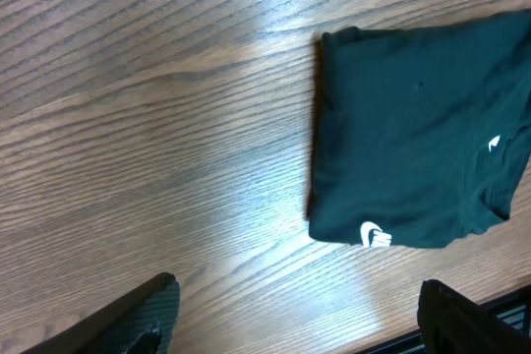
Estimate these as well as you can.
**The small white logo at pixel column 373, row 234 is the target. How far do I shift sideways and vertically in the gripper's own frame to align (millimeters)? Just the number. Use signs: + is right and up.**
63, -95

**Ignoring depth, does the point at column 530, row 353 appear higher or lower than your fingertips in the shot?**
lower

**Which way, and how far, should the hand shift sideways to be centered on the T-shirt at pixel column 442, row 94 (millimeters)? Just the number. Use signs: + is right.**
102

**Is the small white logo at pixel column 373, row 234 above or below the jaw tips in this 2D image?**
above

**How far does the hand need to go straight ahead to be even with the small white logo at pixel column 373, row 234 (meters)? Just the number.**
0.158

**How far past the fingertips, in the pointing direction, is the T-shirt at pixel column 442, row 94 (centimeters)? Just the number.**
16.2

